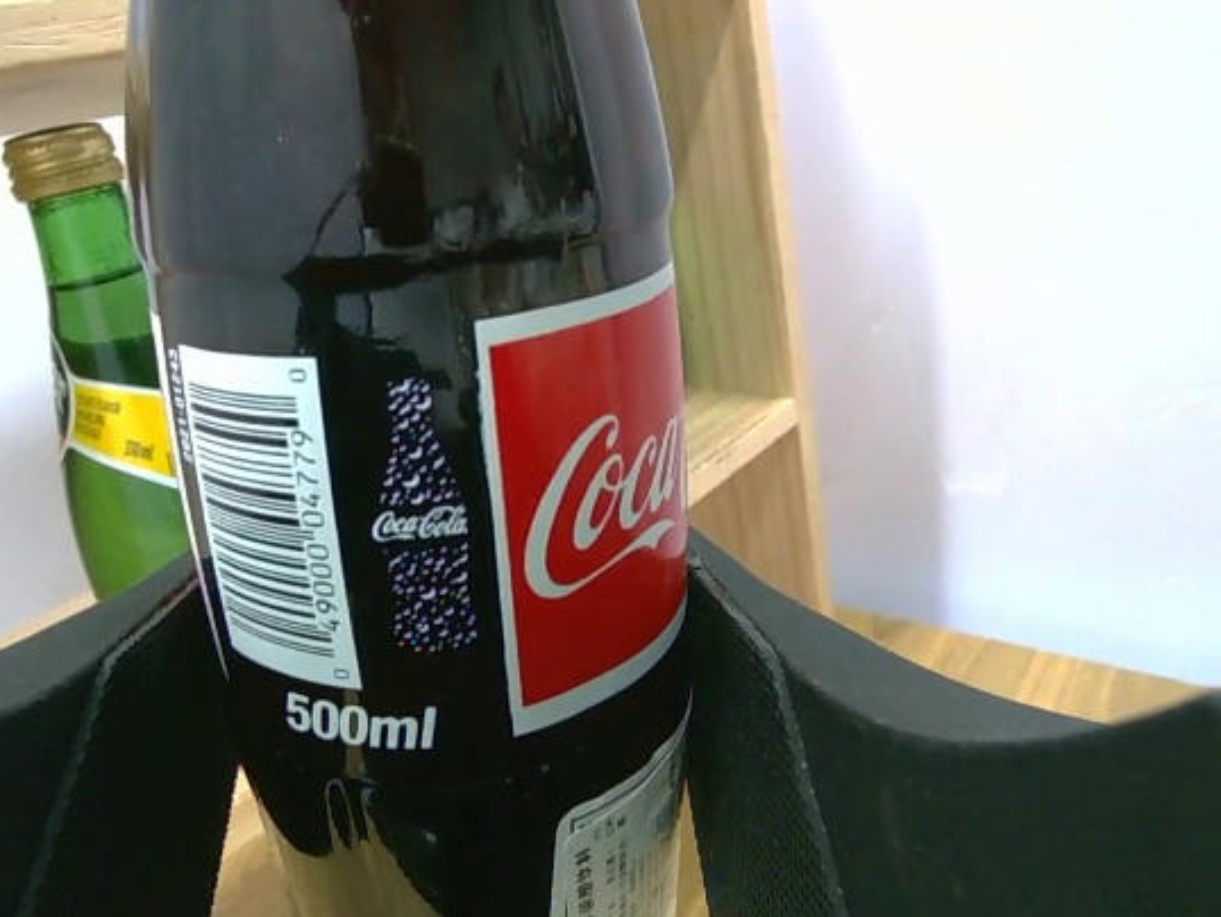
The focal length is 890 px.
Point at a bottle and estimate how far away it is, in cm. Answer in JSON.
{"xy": [400, 171], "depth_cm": 8.0}
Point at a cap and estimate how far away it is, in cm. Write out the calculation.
Location: (57, 160)
Edge pixels: (54, 127), (69, 191)
Size in the image = √((69 - 54)² + (191 - 127)²) = 66 px
Actual size ≈ 1.6 cm
Depth = focal length · actual size / size in the image = 890 · 1.6 / 66 = 21.6 cm
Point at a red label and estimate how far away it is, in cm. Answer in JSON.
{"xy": [582, 375], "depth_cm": 8.9}
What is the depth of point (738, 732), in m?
0.096
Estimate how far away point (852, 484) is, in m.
0.651
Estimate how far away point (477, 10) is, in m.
0.079
